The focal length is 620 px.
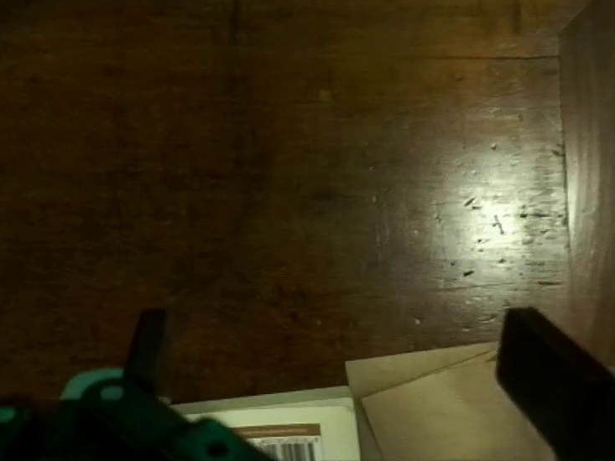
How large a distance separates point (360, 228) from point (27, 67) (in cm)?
24.7

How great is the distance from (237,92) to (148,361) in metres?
0.31

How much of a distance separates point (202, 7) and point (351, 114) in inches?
4.85

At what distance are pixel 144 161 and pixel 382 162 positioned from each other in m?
0.15

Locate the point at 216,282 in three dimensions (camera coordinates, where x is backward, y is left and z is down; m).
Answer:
(-0.394, 0.059, 0.034)

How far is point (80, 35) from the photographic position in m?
0.41

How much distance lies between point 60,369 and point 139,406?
0.31m

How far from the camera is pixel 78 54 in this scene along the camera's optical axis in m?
0.40

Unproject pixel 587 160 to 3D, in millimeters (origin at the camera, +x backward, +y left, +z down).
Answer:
(-426, -178, -44)

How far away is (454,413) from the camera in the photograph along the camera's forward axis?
39.0 centimetres

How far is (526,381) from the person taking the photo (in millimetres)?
154

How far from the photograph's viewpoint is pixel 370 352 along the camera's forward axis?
0.40 meters

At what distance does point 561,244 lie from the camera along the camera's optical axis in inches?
16.41

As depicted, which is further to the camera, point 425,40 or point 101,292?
point 425,40

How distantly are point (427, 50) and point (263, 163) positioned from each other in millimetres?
132

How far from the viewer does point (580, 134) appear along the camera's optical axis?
42.8cm

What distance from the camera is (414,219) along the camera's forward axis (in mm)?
410

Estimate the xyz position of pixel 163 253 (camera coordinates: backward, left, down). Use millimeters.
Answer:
(-393, 94, 15)

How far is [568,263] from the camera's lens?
0.42 m
